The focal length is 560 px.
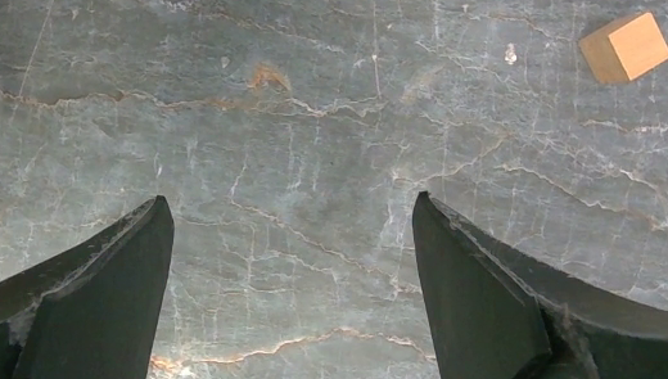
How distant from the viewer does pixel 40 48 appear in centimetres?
24.4

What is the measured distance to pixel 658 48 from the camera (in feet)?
0.890

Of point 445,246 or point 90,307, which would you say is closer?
point 90,307

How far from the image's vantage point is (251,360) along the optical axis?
281mm

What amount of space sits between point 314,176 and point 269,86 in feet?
0.161

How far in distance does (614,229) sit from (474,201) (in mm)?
81

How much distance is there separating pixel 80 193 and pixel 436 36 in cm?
18.9

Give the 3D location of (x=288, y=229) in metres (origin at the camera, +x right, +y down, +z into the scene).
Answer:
(-0.023, 0.019, 0.276)

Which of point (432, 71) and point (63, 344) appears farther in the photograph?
point (432, 71)

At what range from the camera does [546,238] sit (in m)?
0.301

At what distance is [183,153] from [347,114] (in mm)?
82

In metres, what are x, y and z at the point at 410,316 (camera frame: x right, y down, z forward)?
(0.039, 0.065, 0.293)

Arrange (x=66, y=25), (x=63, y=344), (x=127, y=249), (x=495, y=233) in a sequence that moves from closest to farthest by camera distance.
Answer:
(x=63, y=344), (x=127, y=249), (x=66, y=25), (x=495, y=233)

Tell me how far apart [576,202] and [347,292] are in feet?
0.425

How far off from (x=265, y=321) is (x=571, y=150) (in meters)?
0.180

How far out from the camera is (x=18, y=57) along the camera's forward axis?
24.3cm

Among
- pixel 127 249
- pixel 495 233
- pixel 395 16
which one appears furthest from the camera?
pixel 495 233

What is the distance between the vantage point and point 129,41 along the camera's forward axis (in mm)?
251

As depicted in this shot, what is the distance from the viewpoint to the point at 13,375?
0.066m

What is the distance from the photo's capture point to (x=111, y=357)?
100 millimetres

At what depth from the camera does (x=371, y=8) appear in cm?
26.9

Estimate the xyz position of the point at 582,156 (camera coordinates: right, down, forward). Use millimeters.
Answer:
(130, -18, 298)

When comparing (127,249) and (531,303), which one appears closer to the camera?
(531,303)
